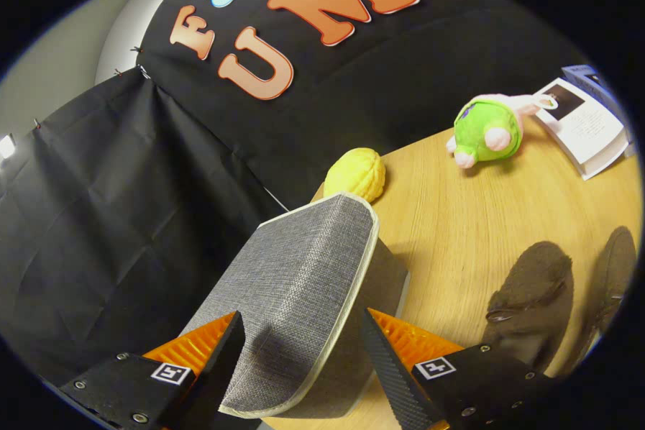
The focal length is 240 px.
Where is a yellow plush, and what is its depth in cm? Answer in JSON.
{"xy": [357, 170], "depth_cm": 49.5}
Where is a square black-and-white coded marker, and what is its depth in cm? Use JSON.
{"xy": [427, 368], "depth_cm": 6.4}
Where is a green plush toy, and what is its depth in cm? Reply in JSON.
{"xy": [485, 140], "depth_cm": 25.1}
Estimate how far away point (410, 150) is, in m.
0.575
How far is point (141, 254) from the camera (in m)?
0.740
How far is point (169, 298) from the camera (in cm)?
76.1
